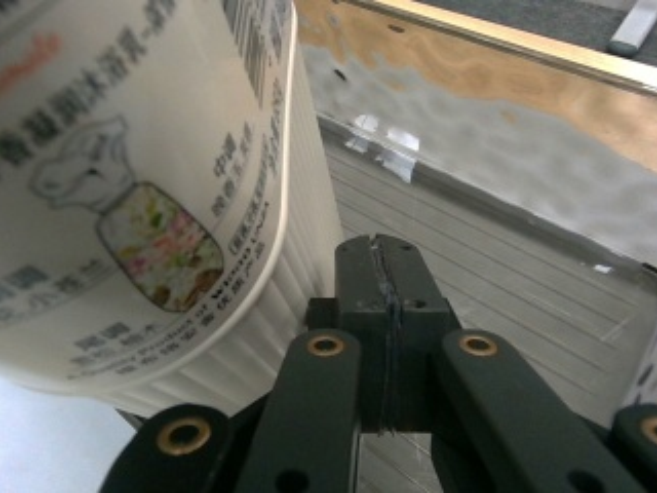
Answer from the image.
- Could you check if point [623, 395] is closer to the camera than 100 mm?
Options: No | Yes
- No
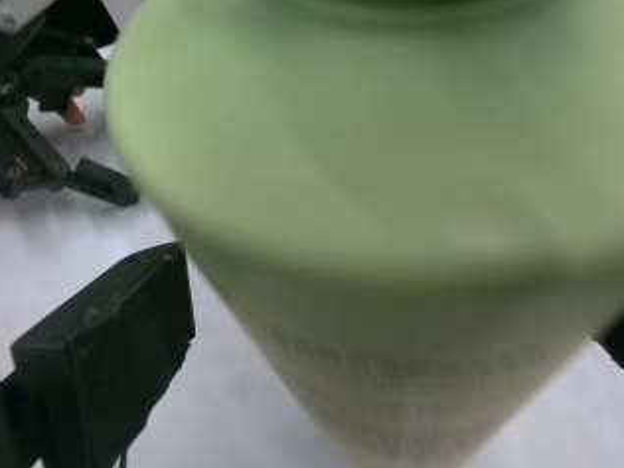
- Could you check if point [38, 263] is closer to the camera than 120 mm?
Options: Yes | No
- No
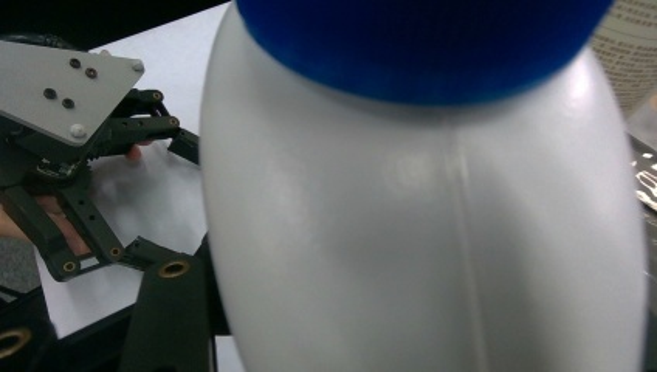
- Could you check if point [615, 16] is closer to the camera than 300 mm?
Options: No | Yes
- Yes
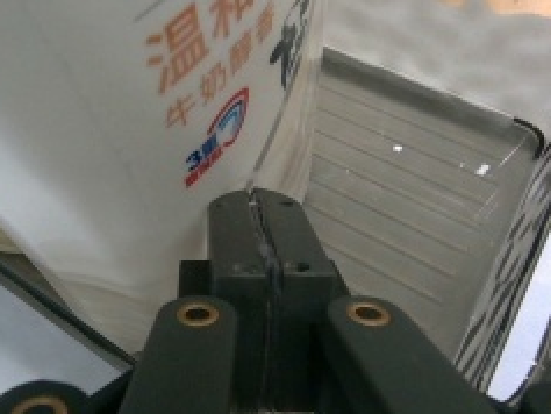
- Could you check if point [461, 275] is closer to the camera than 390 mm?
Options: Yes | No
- Yes
